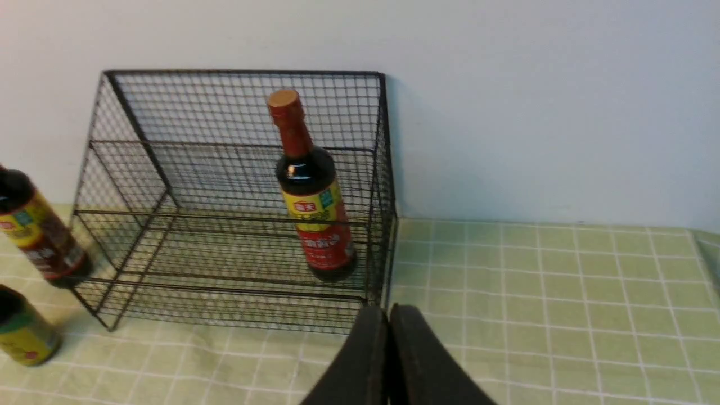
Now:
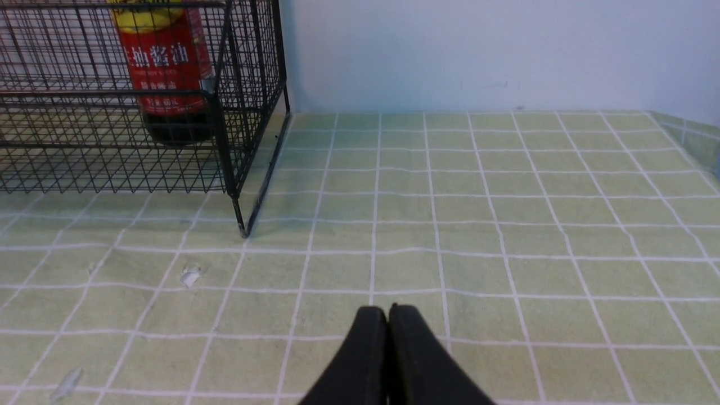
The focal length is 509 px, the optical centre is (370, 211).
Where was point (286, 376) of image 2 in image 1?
out of view
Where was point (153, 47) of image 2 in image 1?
[318, 238]
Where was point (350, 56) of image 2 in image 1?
[445, 188]
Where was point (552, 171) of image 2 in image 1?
[599, 302]
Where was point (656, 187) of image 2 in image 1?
[677, 325]
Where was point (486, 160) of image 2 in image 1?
[549, 285]
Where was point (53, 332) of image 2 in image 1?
out of view
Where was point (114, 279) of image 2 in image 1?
[301, 388]
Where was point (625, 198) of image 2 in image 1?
[650, 336]
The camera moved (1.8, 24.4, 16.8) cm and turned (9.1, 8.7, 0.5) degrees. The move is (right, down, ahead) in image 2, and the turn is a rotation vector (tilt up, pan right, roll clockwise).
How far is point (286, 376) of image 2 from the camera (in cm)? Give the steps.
Match in image 1: out of view, so can't triangulate
Depth by eye: about 29.0 cm
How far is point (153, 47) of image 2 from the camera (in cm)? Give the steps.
Match in image 1: (318, 238)
Lens distortion: small
Without the rotation = (318, 238) rotated by (-9.1, -8.7, -0.5) degrees = (236, 323)
Shift in y = 323 - 47 = 276 px
Pixels from centre = 323 - 211 = 112 px
Depth = (focal length * move down - pixels from centre * move ahead) / shift = (509 * 24.4 - 112 * 16.8) / 276 = (12419.6 - 1881.6) / 276 = 10538 / 276 = 38.2 cm
